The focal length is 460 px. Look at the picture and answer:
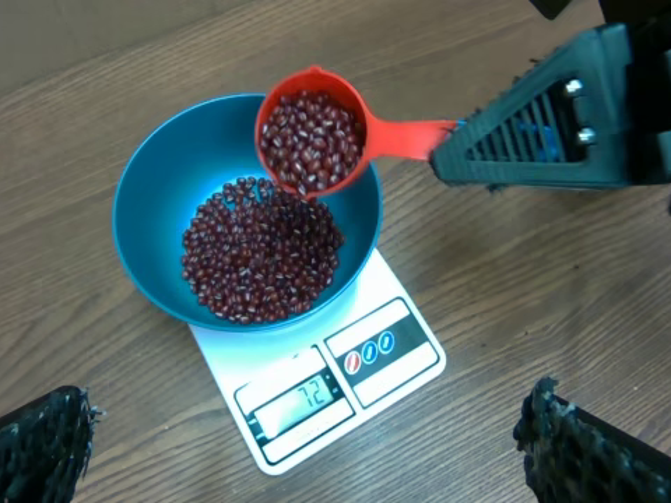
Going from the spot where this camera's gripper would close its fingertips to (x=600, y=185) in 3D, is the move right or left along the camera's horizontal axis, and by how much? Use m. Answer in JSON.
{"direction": "right", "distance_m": 0.119}

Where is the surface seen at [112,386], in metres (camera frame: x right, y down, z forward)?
(-0.166, 0.100, 0.327)

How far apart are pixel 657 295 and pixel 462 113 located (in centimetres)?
22.9

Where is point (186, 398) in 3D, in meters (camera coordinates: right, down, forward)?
(-0.109, 0.108, 0.326)

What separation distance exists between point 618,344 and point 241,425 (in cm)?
29.1

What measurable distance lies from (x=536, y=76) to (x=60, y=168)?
396 mm

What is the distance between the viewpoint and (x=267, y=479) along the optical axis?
308 millimetres

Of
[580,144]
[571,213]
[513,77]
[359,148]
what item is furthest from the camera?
[513,77]

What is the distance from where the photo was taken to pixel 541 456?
0.094 metres

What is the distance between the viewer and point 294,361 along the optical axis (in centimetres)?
32.0

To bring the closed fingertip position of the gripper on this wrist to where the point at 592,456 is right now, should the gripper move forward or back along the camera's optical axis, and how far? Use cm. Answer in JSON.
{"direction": "back", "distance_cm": 1.7}

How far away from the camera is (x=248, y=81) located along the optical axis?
453 millimetres

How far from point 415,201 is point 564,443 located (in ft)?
1.077

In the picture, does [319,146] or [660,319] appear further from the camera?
[660,319]

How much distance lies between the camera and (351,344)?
0.329 metres

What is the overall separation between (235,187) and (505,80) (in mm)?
302

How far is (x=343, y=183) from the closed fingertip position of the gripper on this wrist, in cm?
15.5

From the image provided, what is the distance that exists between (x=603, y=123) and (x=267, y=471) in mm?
273

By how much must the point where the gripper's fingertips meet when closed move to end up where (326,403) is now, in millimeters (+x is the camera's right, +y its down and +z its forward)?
(-1, 71, 220)

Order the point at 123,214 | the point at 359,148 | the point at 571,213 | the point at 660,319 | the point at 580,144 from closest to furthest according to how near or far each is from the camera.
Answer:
1. the point at 580,144
2. the point at 359,148
3. the point at 123,214
4. the point at 660,319
5. the point at 571,213

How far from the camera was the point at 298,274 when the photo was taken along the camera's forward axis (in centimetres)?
32.1

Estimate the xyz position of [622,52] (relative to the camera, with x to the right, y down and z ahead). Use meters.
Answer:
(0.115, -0.080, 0.186)

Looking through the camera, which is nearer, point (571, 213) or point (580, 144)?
point (580, 144)

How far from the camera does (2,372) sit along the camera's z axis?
327 mm

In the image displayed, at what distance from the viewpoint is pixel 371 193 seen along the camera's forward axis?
29.7cm

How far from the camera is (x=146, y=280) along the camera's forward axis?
0.269 meters

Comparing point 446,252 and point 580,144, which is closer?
point 580,144
